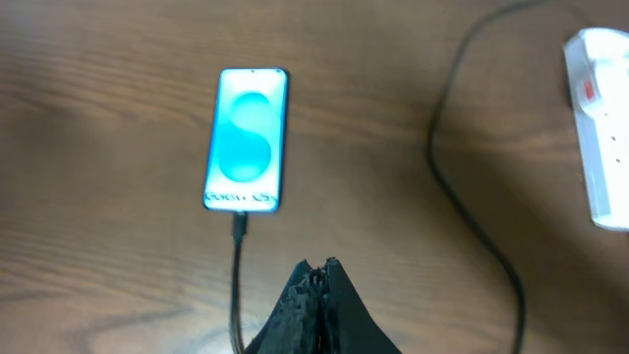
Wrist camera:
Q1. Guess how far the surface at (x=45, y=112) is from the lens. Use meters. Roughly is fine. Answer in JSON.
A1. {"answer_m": 0.35}

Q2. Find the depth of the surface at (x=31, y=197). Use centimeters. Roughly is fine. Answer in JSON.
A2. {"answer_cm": 32}

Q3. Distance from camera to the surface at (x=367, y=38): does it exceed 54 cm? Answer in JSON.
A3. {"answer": false}

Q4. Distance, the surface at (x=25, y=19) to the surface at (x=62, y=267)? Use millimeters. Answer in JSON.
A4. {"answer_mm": 308}

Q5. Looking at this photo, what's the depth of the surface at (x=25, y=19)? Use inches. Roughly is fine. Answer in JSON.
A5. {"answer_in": 15}

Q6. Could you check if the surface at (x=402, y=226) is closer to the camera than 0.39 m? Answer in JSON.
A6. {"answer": true}

